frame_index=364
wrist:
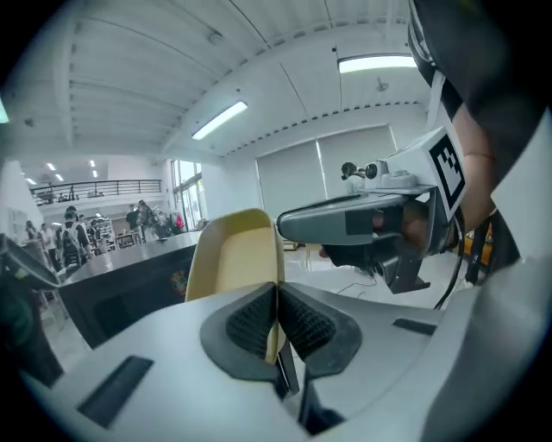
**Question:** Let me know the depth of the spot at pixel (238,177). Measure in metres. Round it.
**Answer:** 3.9

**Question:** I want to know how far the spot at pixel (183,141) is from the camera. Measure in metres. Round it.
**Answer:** 2.6

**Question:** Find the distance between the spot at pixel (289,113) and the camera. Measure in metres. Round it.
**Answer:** 2.4

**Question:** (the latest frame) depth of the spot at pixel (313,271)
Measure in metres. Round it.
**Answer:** 1.9

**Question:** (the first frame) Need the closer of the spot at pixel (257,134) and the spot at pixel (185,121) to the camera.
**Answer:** spot at pixel (185,121)

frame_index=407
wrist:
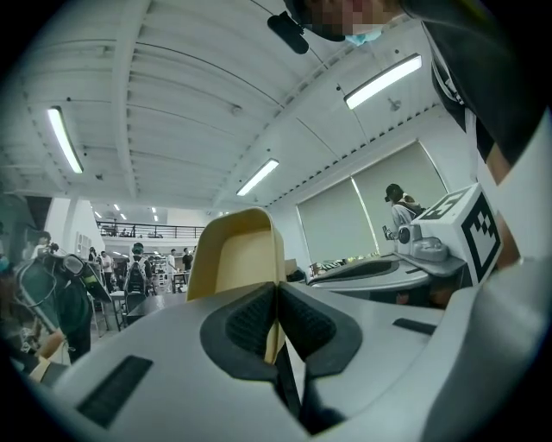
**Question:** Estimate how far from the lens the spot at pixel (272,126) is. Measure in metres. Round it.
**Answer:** 1.8

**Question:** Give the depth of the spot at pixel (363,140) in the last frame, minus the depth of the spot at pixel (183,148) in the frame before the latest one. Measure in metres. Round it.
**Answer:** -0.4

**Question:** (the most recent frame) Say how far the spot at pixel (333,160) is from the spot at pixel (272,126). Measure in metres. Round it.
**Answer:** 1.9

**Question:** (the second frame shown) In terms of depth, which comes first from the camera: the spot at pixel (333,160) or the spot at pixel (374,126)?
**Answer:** spot at pixel (374,126)

